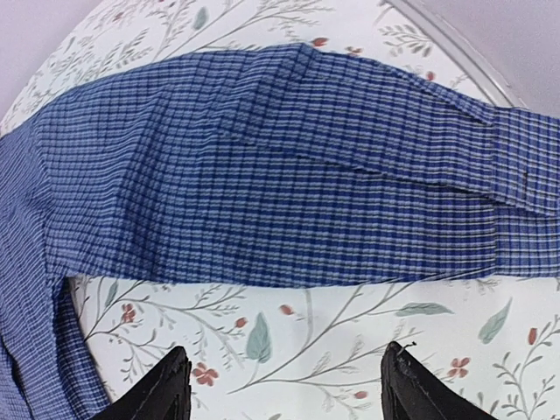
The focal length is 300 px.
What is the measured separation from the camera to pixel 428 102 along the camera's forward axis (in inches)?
6.52

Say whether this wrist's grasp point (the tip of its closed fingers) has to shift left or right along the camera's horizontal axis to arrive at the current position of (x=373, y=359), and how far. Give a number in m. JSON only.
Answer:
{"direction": "right", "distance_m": 0.052}

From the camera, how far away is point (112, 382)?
194 mm

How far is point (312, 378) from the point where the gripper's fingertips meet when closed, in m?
0.086

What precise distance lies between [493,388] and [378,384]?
79mm

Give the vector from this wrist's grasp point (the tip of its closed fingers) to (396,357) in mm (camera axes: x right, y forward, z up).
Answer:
(35, -11, 5)

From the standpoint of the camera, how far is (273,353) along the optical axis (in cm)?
16.8

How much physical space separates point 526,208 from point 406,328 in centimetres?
10.1

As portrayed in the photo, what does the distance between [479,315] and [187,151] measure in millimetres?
215

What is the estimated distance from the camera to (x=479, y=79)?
16.3cm

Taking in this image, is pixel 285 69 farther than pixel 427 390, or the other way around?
pixel 285 69

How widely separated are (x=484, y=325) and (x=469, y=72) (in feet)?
0.551

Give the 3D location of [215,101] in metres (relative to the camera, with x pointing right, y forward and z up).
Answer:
(-0.046, 0.195, 0.075)

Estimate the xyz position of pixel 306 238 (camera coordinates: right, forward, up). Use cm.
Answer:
(1.4, 17.0, -1.7)

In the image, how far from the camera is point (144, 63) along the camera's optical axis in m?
0.233

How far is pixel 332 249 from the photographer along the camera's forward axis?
166 mm

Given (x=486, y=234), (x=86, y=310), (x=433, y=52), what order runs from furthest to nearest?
(x=86, y=310) > (x=433, y=52) > (x=486, y=234)

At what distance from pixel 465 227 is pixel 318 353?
113 millimetres

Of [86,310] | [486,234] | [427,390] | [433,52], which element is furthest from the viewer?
[86,310]

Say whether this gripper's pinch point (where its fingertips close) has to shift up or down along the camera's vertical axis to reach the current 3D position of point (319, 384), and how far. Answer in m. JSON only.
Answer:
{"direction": "down", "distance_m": 0.054}

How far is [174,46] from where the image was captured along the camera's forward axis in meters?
0.227

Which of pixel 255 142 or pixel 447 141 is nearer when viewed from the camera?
pixel 447 141

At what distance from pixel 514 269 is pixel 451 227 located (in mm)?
49

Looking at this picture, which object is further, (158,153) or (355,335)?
(158,153)

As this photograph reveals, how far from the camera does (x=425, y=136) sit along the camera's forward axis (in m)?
0.162

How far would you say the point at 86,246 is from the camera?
0.575 feet

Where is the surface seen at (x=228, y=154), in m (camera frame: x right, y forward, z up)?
(-0.034, 0.188, 0.035)
